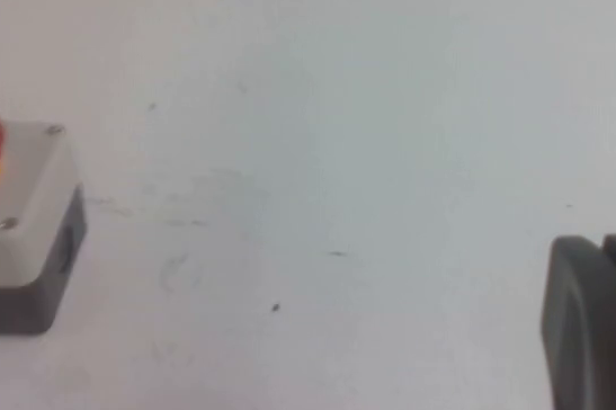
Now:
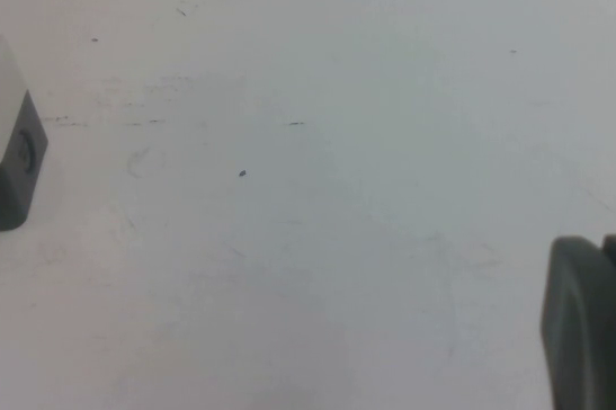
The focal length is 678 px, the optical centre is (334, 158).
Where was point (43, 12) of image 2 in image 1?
[101, 66]
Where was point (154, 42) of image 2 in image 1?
[208, 124]
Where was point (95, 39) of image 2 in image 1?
[148, 109]
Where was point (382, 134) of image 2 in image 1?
[425, 285]
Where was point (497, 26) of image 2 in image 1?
[556, 171]
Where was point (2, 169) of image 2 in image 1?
[39, 279]
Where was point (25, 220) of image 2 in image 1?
[50, 325]
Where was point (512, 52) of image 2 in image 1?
[570, 208]
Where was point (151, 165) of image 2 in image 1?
[186, 277]
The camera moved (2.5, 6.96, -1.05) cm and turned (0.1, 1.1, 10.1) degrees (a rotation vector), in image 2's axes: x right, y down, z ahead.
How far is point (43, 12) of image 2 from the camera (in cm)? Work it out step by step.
In image 1: (101, 66)
Lens distortion: small
Corrected for the turn = (101, 66) rotated by (-0.1, -1.1, -10.1) degrees = (74, 110)
Disparity in y = 110 - 12 = 98 px
Pixels from centre = 110 - 158 = -48 px
Depth = (focal length × move down - pixels from centre × move ahead) / disparity = (678 × 6.96 - (-48) × (-1.05)) / 98 = (4718.88 - 50.4) / 98 = 4668.48 / 98 = 47.6 cm
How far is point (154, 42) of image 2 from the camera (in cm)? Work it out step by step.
In image 1: (208, 124)
Lens distortion: small
Corrected for the turn = (208, 124) rotated by (-0.1, -1.1, -10.1) degrees = (191, 149)
Disparity in y = 149 - 42 = 107 px
Pixels from centre = 149 - 158 = -9 px
Depth = (focal length × move down - pixels from centre × move ahead) / disparity = (678 × 6.96 - (-9) × (-1.05)) / 107 = (4718.88 - 9.45) / 107 = 4709.43 / 107 = 44.0 cm
